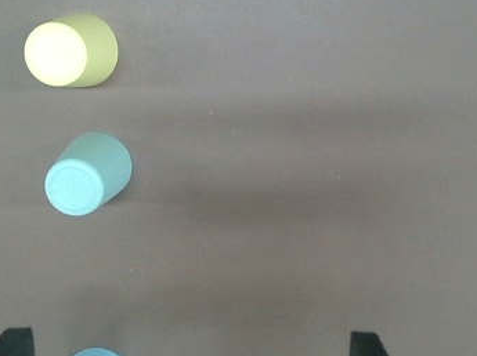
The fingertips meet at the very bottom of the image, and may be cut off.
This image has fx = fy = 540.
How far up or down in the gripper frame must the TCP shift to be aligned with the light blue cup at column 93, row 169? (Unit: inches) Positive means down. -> -0.1
